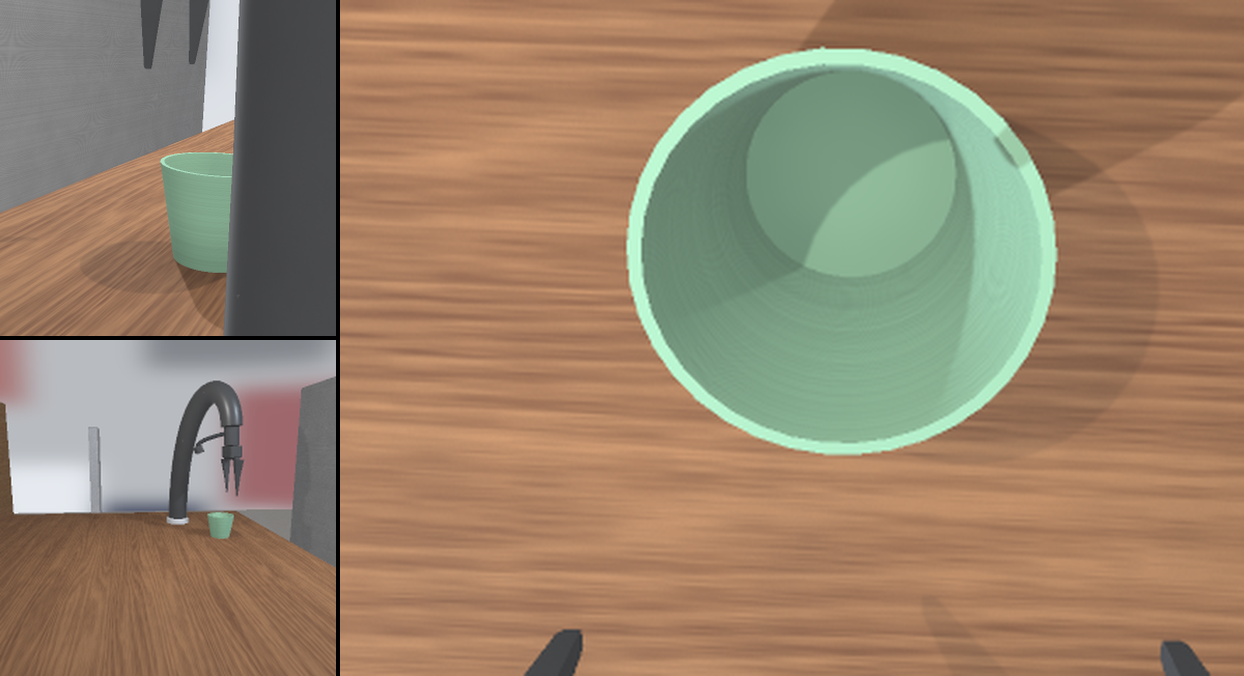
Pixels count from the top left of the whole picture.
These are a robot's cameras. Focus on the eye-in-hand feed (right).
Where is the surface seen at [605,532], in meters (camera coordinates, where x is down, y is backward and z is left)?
(0.064, -0.345, 0.060)

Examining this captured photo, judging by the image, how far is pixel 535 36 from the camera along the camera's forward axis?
11.09 inches

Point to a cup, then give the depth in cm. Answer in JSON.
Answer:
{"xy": [841, 251], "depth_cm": 29.4}

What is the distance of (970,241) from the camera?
26.6cm

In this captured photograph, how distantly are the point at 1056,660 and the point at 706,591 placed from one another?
12.1 cm

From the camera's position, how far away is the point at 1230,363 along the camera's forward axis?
0.303m

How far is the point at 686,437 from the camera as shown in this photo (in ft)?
1.074

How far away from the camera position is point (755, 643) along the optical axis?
0.358 meters

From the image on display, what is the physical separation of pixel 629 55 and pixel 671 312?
0.084 meters

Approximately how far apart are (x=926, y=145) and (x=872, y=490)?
0.368 feet

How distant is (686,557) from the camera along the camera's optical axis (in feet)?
1.135

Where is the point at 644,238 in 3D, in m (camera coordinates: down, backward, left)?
(-0.021, -0.223, 0.031)

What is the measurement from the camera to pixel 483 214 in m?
0.303

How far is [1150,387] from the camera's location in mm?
308
